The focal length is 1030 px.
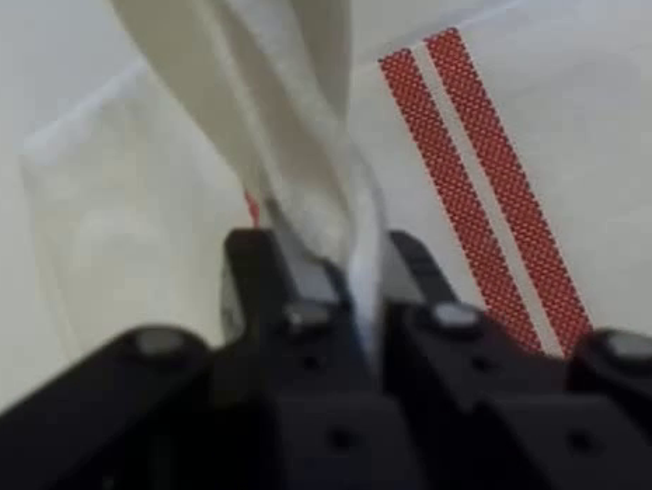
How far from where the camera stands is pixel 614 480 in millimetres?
102

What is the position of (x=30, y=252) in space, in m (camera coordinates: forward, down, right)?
(0.372, 0.003, -0.109)

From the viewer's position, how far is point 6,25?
364 millimetres

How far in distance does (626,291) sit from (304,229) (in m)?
0.17

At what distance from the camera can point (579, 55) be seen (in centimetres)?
30.7

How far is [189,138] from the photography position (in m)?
0.35

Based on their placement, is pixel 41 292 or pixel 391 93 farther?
pixel 41 292

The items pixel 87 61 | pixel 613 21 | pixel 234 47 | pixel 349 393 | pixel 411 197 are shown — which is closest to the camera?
pixel 349 393

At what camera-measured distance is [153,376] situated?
4.49 inches

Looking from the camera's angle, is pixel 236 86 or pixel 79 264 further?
pixel 79 264

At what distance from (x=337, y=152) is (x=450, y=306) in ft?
0.10

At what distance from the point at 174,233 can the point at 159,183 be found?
0.060ft

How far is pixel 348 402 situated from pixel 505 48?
0.22 metres

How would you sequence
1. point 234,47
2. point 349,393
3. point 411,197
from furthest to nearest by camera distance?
point 411,197
point 234,47
point 349,393

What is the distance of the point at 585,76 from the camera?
30.7 centimetres

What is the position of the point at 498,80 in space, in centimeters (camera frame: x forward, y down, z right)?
(31.4, -4.9, 4.9)

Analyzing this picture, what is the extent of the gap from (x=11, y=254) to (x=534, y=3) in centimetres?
20.3

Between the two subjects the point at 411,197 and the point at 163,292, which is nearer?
the point at 411,197

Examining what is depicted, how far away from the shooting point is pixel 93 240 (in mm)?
364

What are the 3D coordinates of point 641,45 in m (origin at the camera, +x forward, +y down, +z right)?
(0.302, -0.056, 0.085)

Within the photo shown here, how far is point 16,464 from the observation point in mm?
97

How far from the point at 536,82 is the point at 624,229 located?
4.8 cm

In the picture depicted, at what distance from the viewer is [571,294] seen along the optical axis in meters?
0.32
